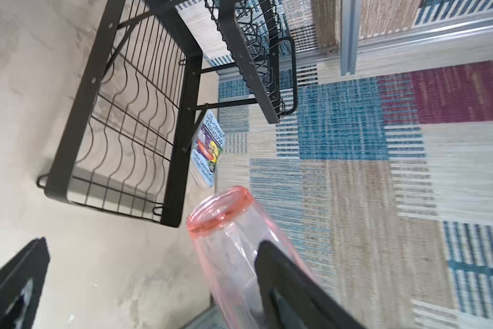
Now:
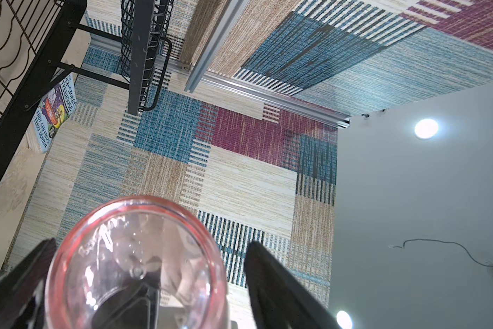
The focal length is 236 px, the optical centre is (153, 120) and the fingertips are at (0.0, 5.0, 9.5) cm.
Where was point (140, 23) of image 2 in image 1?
[236, 45]
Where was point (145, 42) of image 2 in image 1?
[249, 57]
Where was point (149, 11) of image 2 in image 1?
[236, 35]
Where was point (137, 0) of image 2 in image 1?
[225, 31]
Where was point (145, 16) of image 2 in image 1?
[235, 40]
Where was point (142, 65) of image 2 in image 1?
[256, 75]
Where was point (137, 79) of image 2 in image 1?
[259, 89]
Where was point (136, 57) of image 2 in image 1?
[248, 71]
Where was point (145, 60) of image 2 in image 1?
[256, 70]
